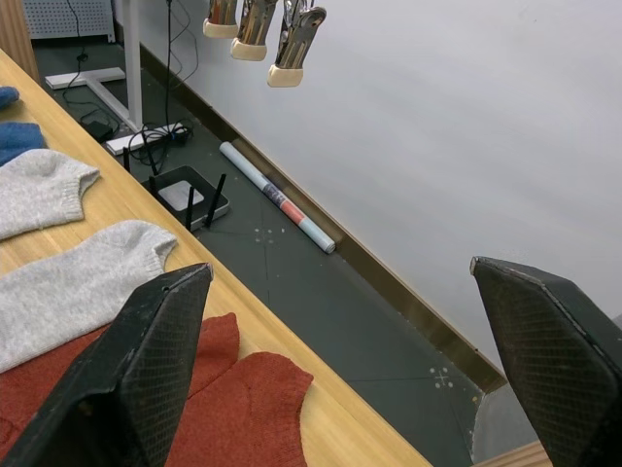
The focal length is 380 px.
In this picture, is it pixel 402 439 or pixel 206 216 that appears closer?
pixel 402 439

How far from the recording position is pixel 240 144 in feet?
4.744

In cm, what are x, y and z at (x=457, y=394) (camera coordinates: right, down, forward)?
(41.2, 45.8, 107.0)

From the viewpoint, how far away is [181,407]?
0.267ft

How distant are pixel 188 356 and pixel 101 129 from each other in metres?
1.482

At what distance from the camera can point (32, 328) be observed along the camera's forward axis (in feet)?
0.884

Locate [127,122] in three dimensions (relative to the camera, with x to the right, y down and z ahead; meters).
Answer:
(-0.660, -0.396, 1.359)

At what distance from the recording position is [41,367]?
26.1cm

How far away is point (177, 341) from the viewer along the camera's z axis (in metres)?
0.080

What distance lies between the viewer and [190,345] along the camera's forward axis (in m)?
0.088

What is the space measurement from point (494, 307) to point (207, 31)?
0.239m

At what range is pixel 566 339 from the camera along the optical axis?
67mm

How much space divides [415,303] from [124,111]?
4.018 ft

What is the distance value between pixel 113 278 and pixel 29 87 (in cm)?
33.0

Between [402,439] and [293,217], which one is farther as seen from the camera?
[293,217]

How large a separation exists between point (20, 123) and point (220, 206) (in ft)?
2.613

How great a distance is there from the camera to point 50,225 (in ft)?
1.109

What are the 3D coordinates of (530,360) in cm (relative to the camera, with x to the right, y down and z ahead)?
(4.5, 2.6, 7.8)

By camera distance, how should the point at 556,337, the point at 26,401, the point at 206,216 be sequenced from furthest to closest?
the point at 206,216 > the point at 26,401 > the point at 556,337

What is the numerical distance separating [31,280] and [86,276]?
3.7cm

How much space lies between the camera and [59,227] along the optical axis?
342mm

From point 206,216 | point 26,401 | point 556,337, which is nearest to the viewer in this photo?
point 556,337

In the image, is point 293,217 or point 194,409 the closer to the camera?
point 194,409
